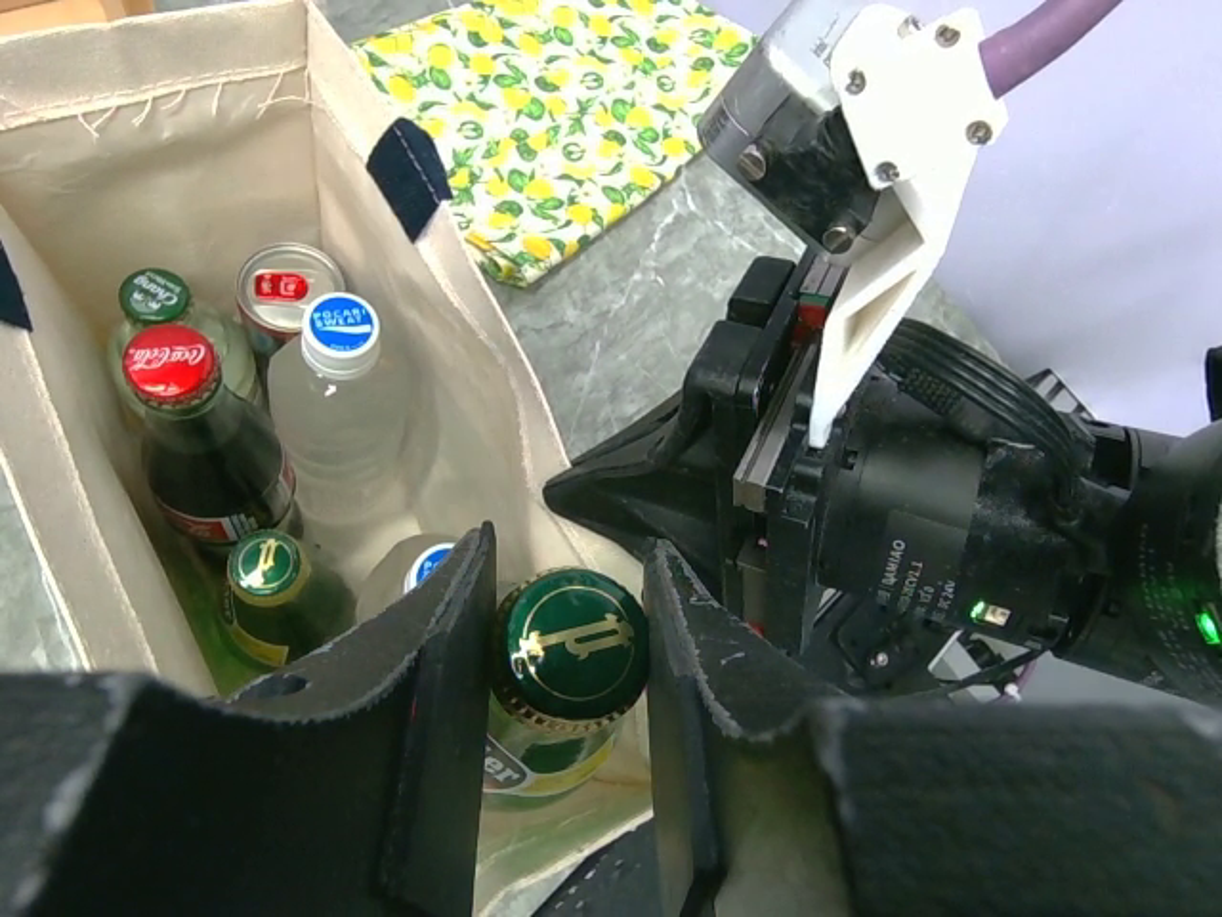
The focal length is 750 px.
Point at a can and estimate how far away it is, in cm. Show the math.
Location: (287, 276)
Endpoints: (244, 324), (321, 252)
Apparent size = sqrt((321 - 244)**2 + (324 - 252)**2) = 105 px
Actual size ~ 5.4 cm
Depth = focal length * actual size / apparent size = 750 * 5.4 / 105 = 38.6 cm
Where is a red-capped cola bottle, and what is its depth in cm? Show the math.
Location: (218, 472)
Endpoints: (146, 448), (270, 420)
Apparent size = sqrt((270 - 146)**2 + (448 - 420)**2) = 127 px
Actual size ~ 4.8 cm
Depth = focal length * actual size / apparent size = 750 * 4.8 / 127 = 28.3 cm
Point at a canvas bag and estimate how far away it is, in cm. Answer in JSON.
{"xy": [180, 142], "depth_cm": 29.4}
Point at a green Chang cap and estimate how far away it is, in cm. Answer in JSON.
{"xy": [155, 297], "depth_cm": 31.7}
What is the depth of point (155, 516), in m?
0.326
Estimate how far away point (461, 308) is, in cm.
29.5
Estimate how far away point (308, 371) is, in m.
0.318
